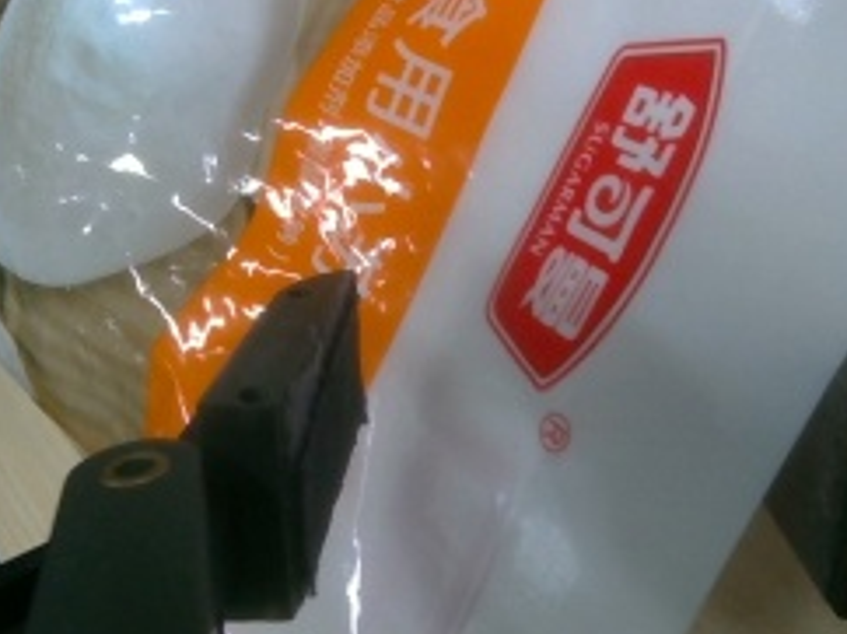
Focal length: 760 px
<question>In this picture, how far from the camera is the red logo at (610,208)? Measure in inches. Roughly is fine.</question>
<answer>About 4 in.</answer>
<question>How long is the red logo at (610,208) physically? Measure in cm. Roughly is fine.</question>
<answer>About 5 cm.</answer>
